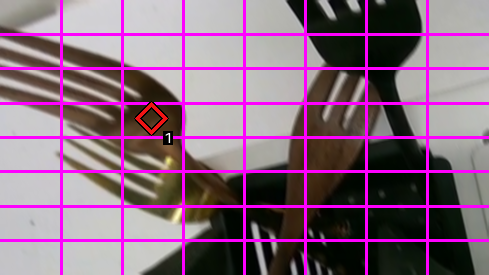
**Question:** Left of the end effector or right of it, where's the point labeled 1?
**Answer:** left

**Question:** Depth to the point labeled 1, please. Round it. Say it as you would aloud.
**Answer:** fifteen centimetres

